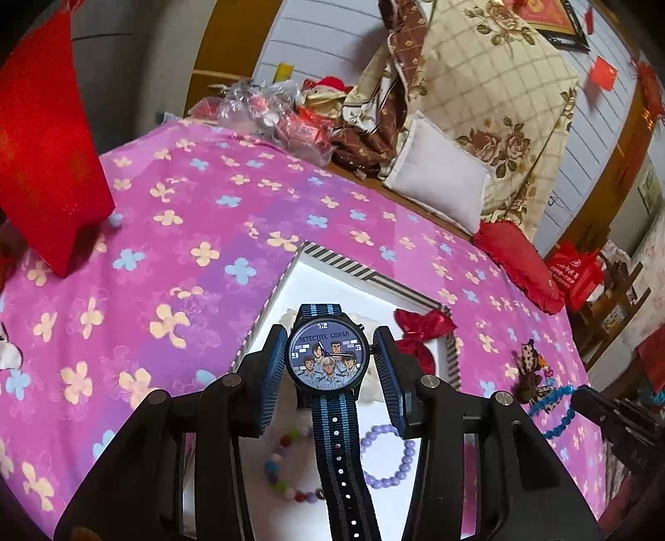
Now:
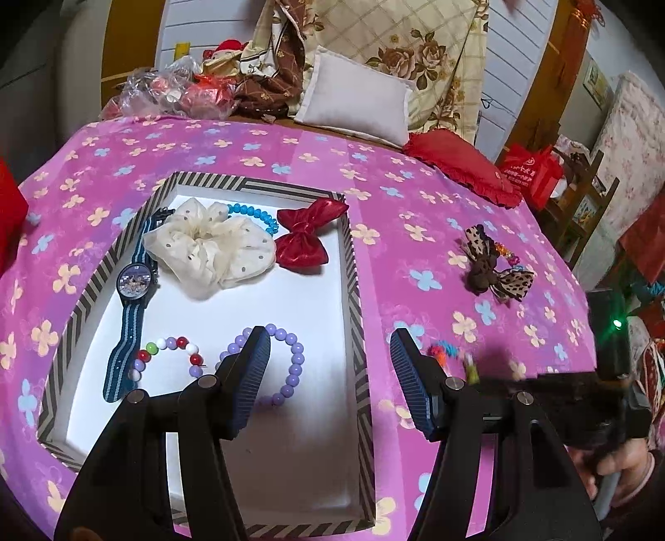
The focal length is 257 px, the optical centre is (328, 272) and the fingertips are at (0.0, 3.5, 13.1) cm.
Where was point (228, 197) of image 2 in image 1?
[351, 283]
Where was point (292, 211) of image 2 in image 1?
[408, 313]
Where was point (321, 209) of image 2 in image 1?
[434, 322]
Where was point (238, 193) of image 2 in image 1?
[363, 282]
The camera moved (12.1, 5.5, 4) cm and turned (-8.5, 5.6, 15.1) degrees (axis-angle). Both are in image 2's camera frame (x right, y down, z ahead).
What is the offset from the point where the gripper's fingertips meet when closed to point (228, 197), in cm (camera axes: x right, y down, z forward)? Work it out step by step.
Same point in image 1: (351, 283)
Lens distortion: too large to triangulate
Depth ≈ 29.8 cm
Right of the camera ≈ -12.7 cm
Down from the camera ≈ -9.4 cm
Offset = (right, down, depth) - fingertips = (-12.7, -9.4, 29.8) - (0.0, 3.5, 13.1) = (-12.7, -12.9, 16.7) cm
Between the fingers? no
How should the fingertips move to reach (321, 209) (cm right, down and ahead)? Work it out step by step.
Same point in image 1: (434, 322)
Lens distortion: too large to triangulate
Depth ≈ 28.1 cm
Right of the camera = (x - centre x) * depth / focal length = (321 - 328) * 28.1 / 257 = -0.8 cm
Down from the camera = (y - centre y) * depth / focal length = (209 - 272) * 28.1 / 257 = -6.9 cm
Offset = (right, down, depth) - fingertips = (-0.8, -6.9, 28.1) - (0.0, 3.5, 13.1) = (-0.8, -10.4, 15.0) cm
Between the fingers? no
